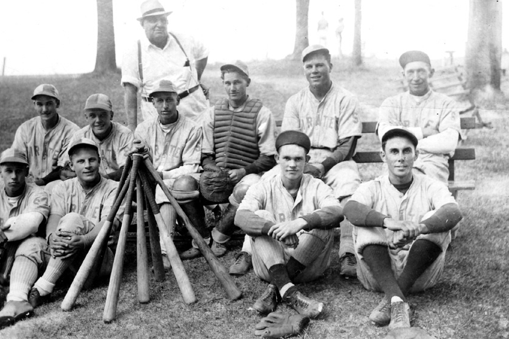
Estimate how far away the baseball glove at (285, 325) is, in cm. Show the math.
Edges: (256, 325), (307, 325)
Real size: about 30.1 cm
Apparent size = 307 - 256 = 51 px
Focal length: about 530 px
Depth = focal length * real size / apparent size = 530 * 30.1 / 51 = 312.8 cm
